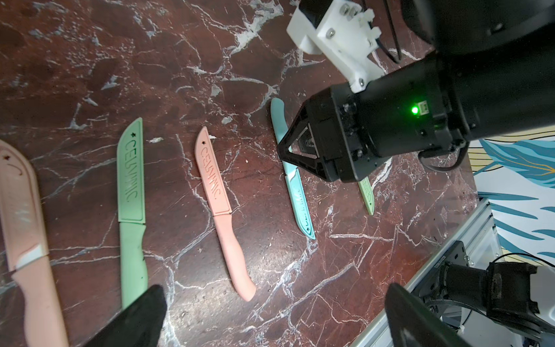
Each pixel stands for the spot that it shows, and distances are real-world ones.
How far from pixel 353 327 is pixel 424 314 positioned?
0.966ft

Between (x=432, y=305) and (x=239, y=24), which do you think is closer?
(x=239, y=24)

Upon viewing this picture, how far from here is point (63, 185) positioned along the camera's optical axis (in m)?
0.171

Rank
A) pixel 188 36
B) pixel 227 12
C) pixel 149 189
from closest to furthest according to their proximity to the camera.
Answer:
pixel 149 189
pixel 188 36
pixel 227 12

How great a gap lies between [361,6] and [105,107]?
0.222m

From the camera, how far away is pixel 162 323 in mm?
95

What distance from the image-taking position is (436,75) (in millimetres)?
128

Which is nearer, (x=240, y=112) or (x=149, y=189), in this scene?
(x=149, y=189)

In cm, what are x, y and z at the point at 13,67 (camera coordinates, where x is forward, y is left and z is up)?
(16.0, 19.5, 7.4)

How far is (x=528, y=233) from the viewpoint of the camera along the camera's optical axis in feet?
1.903

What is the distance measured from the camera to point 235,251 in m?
0.229

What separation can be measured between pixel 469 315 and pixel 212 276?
22.32 inches

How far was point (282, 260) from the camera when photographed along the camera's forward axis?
0.880ft

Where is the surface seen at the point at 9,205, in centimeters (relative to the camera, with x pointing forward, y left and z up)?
(15.1, 18.3, -2.1)

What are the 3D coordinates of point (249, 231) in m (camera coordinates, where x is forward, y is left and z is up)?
(0.249, 0.031, -0.059)

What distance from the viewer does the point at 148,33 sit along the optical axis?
210mm

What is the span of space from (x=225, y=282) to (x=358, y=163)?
6.75 inches

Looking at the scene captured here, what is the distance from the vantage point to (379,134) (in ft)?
0.516

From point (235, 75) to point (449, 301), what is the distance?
50.4cm

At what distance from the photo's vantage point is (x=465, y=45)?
0.334ft

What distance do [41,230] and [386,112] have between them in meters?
0.253

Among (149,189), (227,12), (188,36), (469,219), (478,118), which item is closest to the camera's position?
(478,118)

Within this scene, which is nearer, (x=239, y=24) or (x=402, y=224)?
(x=239, y=24)
